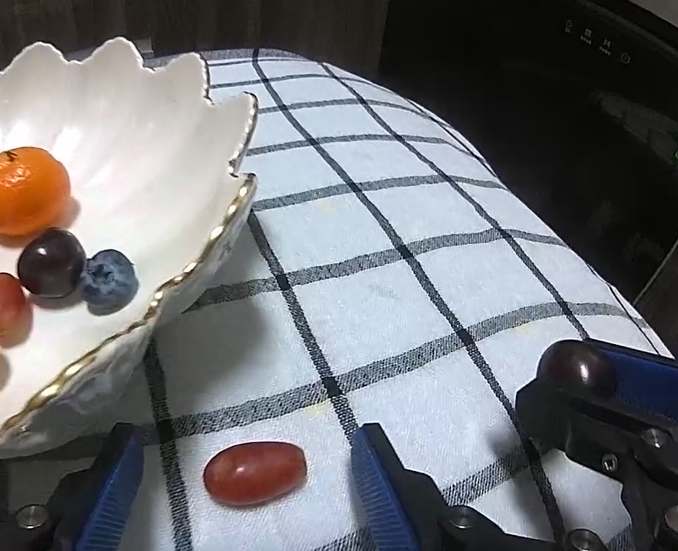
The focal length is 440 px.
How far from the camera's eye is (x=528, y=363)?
0.168 metres

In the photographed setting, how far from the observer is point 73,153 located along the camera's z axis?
0.208 metres

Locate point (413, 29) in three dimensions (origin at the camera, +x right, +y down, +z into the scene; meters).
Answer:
(0.142, -0.404, 0.647)

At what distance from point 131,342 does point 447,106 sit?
2.202 feet

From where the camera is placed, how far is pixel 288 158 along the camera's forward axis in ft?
0.823

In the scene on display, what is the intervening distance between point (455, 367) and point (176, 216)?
0.121m

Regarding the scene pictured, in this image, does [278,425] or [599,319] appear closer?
[278,425]

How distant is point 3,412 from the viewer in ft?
0.346

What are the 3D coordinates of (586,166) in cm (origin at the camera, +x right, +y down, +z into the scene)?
(30.1, -13.3, 46.2)

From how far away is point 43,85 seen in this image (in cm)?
20.6

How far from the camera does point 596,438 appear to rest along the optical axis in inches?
3.63

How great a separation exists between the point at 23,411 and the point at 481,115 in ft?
2.134

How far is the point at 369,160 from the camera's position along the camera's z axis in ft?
0.857

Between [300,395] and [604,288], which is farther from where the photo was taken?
[604,288]

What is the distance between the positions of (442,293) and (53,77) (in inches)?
9.72

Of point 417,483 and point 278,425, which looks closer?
point 417,483

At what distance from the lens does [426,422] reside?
5.68 inches

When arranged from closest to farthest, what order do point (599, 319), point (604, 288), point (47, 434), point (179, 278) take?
point (47, 434)
point (179, 278)
point (599, 319)
point (604, 288)

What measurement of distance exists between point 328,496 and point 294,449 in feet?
0.064

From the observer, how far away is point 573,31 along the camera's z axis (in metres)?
0.406

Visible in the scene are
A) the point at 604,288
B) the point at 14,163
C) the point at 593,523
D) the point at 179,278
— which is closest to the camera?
the point at 179,278

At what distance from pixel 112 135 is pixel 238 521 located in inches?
7.83

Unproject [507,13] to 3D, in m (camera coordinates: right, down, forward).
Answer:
(0.238, -0.341, 0.479)
